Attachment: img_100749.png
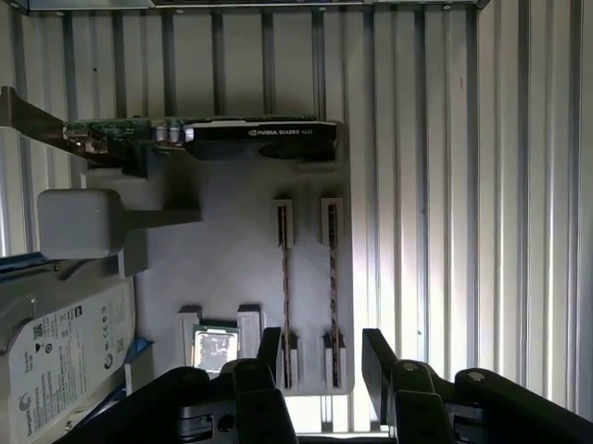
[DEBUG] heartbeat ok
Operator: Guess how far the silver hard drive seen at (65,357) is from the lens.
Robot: 20.5 cm.
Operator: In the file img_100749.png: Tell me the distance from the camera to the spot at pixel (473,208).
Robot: 28.6 cm.
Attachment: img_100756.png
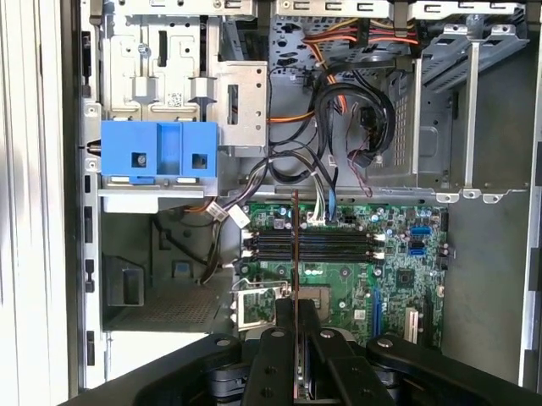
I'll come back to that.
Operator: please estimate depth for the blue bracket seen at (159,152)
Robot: 23.9 cm.
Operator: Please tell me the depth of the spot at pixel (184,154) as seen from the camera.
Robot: 23.5 cm.
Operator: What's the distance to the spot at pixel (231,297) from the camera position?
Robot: 37.7 cm.
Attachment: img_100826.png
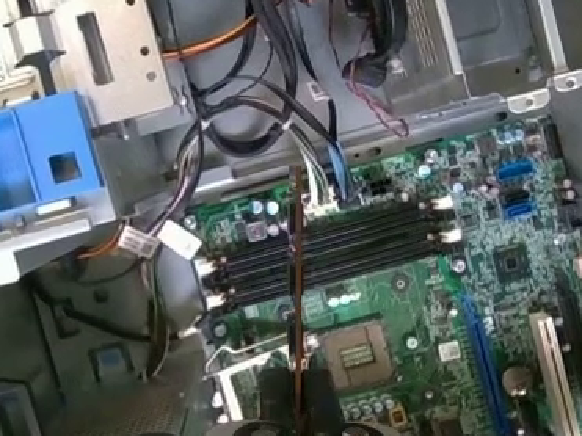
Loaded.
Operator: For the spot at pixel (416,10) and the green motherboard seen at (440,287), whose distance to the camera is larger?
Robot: The green motherboard seen at (440,287).
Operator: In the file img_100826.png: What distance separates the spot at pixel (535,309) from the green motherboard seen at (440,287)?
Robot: 6.4 cm.
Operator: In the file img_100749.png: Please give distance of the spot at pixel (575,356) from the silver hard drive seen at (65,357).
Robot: 37.1 cm.
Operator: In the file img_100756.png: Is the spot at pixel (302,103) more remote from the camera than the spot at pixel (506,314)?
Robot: Yes.
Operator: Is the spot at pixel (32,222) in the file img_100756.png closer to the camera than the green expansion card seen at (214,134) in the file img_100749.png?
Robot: No.
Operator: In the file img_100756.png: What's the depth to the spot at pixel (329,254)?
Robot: 38.8 cm.
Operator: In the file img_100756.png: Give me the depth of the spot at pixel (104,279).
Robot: 25.3 cm.
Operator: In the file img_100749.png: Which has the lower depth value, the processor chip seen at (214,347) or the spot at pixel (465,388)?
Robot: The spot at pixel (465,388).
